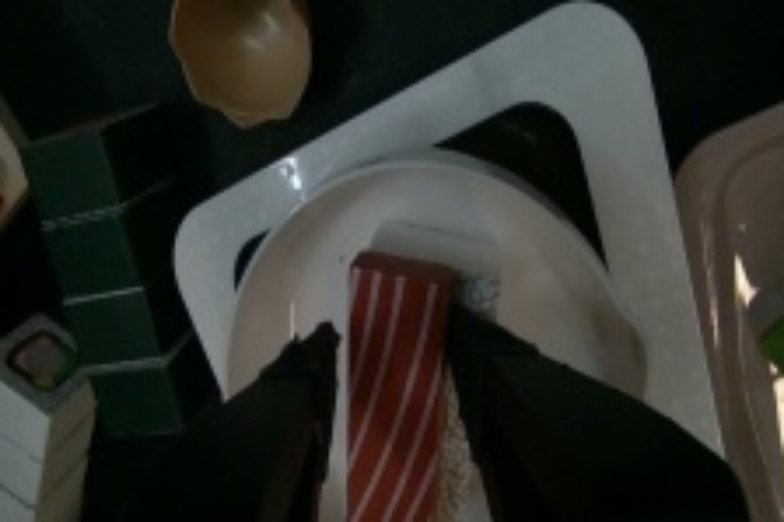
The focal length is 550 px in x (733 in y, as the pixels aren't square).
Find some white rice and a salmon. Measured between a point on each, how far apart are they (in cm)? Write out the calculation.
White rice: at (477, 271), depth ≈ 13.9 cm
Salmon: at (404, 432), depth ≈ 14.2 cm
Gap across the image ≈ 3.6 cm
Depth gap = 14.2 - 13.9 = 0.3 cm
Straight-line distance = √(gap across the image² + depth gap²) = √(3.6² + 0.3²) = 3.6 cm
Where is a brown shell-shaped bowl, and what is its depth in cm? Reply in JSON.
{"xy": [239, 26], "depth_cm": 17.8}
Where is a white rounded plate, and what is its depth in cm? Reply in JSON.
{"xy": [561, 310], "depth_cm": 14.7}
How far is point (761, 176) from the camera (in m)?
0.164
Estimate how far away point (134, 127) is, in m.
0.188
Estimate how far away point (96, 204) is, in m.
0.181
